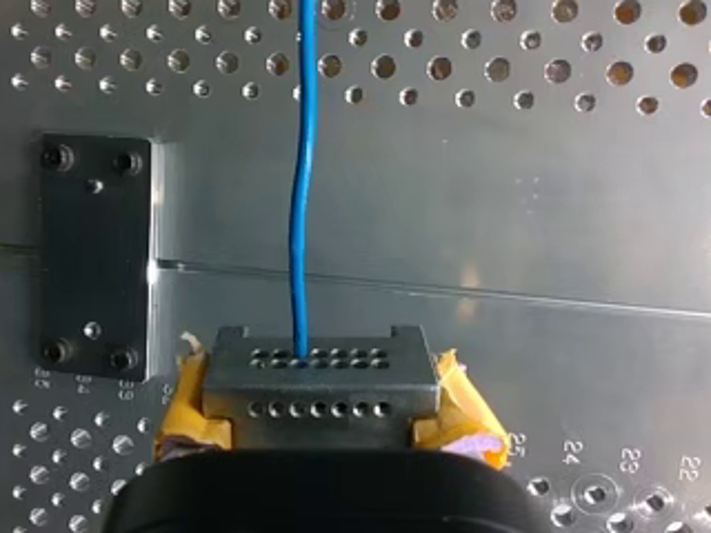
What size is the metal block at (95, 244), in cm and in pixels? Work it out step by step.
Real span ≈ 9.7 cm
Endpoints: (95, 138), (95, 374)
Apparent span = 374 − 138 = 236 px
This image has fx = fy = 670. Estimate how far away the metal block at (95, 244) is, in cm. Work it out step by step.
Distance from the camera = focal length × real span / apparent span = 670 × 9.7 / 236 = 27.5 cm
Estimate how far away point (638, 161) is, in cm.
23.0
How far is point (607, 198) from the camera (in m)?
0.23
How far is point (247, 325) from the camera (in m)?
0.27
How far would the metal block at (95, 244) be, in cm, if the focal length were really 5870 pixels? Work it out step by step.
Distance from the camera = focal length × real span / apparent span = 5870 × 9.7 / 236 = 241.3 cm
